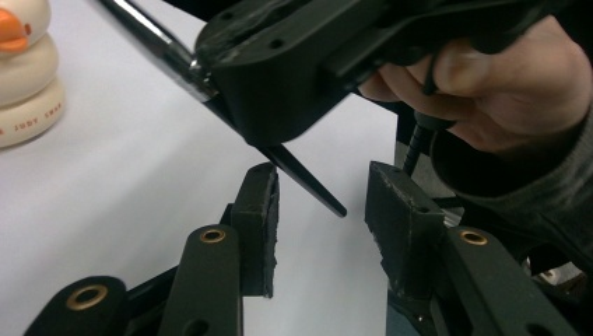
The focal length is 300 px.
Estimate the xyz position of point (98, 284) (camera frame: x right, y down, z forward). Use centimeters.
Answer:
(-4.3, 2.5, 6.6)

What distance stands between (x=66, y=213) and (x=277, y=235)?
0.143 m

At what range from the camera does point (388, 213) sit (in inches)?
4.28

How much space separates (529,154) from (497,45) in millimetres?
108

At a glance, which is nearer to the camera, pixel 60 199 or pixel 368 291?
pixel 60 199

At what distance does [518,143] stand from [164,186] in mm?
227

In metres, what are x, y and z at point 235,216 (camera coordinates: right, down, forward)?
(-0.017, 0.014, 0.087)

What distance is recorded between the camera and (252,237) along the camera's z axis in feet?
0.289

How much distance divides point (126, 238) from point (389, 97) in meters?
0.182

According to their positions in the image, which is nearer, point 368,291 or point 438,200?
point 368,291

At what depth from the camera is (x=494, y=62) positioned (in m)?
0.080

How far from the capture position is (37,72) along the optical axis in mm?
193

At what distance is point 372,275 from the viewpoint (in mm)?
248

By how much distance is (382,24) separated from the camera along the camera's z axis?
0.227 feet

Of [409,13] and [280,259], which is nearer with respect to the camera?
[409,13]

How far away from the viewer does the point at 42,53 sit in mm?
195

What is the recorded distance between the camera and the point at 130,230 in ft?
0.660
